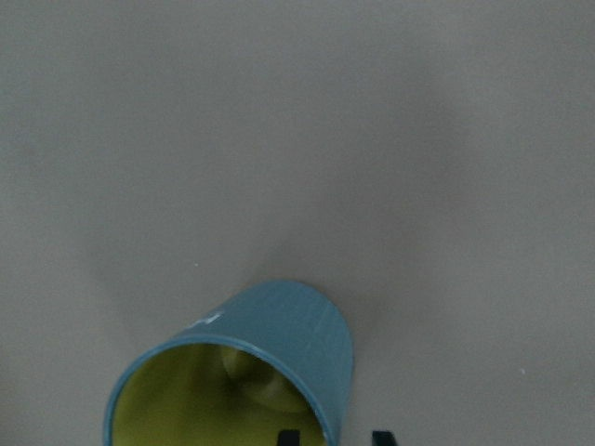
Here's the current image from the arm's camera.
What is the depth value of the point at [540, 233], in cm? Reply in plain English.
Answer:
The point at [540, 233] sits 20.3 cm from the camera.
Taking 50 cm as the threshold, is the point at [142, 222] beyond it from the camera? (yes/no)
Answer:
No
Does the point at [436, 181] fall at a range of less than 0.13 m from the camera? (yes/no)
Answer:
No
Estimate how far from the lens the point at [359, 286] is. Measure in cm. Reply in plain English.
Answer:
The range from the camera to the point at [359, 286] is 22.3 cm.
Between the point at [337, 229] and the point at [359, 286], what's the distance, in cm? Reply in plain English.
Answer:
The straight-line distance between the point at [337, 229] and the point at [359, 286] is 3.2 cm.
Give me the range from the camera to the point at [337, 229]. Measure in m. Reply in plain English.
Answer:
The point at [337, 229] is at a depth of 0.223 m.
